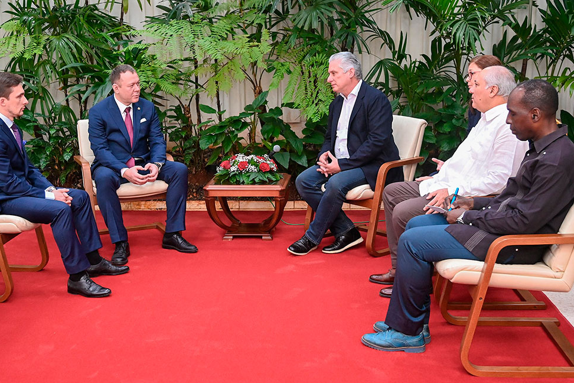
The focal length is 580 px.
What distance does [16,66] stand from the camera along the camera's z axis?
18.9 feet

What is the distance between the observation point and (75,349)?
9.47 feet

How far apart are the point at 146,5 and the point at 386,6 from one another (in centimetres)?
230

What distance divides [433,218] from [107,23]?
3.74 metres

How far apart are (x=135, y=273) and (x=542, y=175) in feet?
8.56

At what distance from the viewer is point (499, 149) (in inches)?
124

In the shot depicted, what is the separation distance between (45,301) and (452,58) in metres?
3.86

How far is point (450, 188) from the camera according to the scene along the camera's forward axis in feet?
11.2

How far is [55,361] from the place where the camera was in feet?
9.10

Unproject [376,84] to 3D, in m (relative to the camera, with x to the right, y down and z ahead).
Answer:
(0.80, -0.96, 5.23)

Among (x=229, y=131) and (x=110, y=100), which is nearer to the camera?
(x=110, y=100)

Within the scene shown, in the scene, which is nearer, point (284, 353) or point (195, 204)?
point (284, 353)

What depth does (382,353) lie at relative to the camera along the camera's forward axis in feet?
9.19

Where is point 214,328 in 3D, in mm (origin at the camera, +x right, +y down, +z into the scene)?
(-385, 725, 3079)

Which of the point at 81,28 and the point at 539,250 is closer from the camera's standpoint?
the point at 539,250

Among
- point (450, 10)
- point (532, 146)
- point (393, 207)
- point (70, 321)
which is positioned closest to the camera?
point (532, 146)

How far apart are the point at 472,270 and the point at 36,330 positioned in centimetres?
224

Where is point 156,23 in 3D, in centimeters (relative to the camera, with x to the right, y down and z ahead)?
(-114, -146, 506)

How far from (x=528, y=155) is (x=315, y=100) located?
8.83 feet

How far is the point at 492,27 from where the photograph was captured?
216 inches

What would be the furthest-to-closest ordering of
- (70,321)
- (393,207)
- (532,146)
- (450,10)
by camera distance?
(450,10), (393,207), (70,321), (532,146)

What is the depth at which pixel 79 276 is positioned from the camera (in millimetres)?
3533

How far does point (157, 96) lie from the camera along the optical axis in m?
5.37
